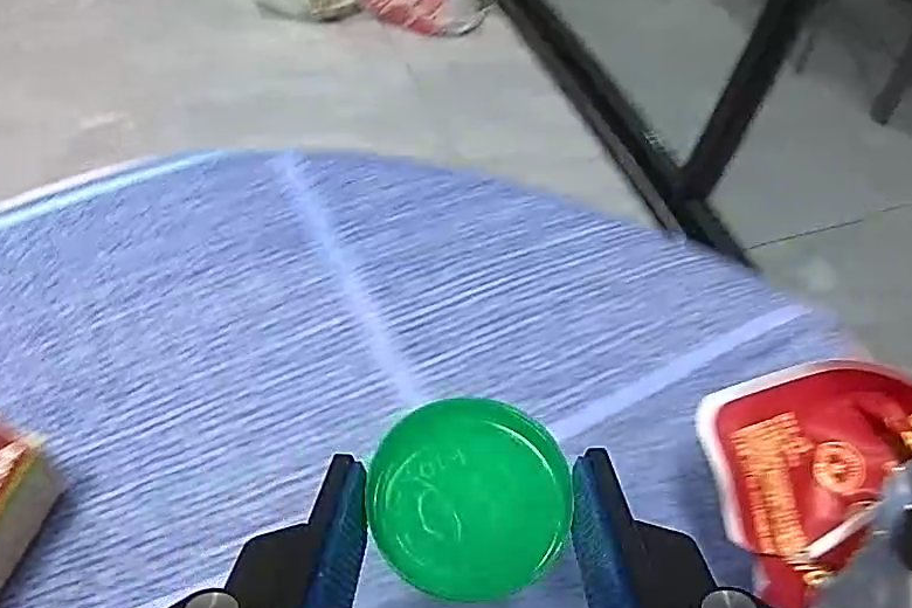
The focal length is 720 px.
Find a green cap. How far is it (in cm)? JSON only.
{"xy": [467, 482], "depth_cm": 11.3}
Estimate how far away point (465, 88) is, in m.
1.19
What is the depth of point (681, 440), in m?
0.22
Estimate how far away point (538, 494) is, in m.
0.11
